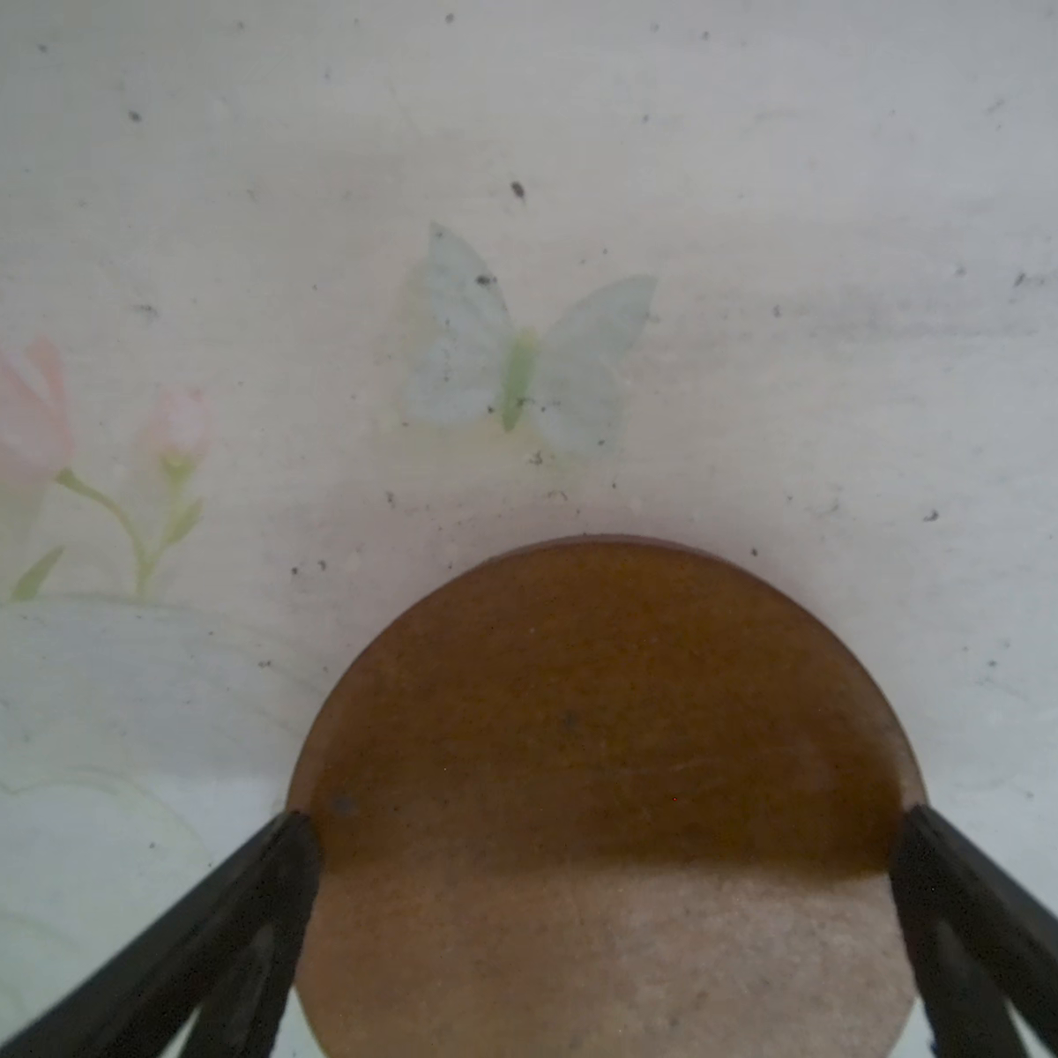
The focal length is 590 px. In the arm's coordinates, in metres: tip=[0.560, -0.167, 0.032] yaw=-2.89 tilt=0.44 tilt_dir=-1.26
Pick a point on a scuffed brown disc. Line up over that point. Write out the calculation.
Scuffed brown disc: at (607, 780)
Spot straight below the gripper: (602, 837)
Error right in the picture ≈ 0.001 m
Error up in the picture ≈ 0.009 m
Picture right, in the arm's axes = (cos(yaw), sin(yaw)) = (cos(-2.89), sin(-2.89)) = (-0.969, -0.249)
Picture up, in the arm's axes = (-sin(yaw), cos(yaw)) = (0.249, -0.969)
Move = error right × picture right + error up × picture up = 0.001 × (-0.969, -0.249) + 0.009 × (0.249, -0.969) = (0.001, -0.009) m
Goal = tip + move = (0.560, -0.167) + (0.001, -0.009) = (0.561, -0.176) m
Distance to move = √(0.001² + (-0.009)²) = 0.009 m
Lined up already (within 0.02 m)? 0.009 < 0.02, so yes
